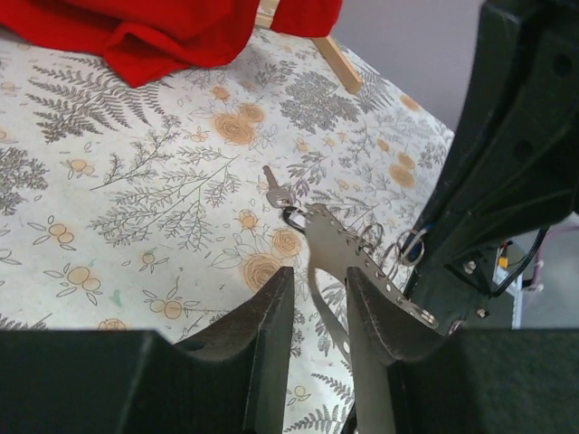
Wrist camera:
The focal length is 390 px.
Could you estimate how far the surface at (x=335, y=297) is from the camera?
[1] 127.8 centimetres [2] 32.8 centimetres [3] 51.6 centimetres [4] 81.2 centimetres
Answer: 2
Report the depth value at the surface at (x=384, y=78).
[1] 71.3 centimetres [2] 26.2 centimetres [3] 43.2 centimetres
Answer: 1
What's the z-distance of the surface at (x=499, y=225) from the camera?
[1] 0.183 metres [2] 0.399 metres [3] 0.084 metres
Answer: 1
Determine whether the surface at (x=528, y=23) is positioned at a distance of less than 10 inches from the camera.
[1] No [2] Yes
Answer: 2
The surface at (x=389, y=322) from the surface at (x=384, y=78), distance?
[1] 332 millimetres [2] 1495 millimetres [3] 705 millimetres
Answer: 3
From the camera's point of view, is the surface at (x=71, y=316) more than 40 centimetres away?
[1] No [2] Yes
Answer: 1
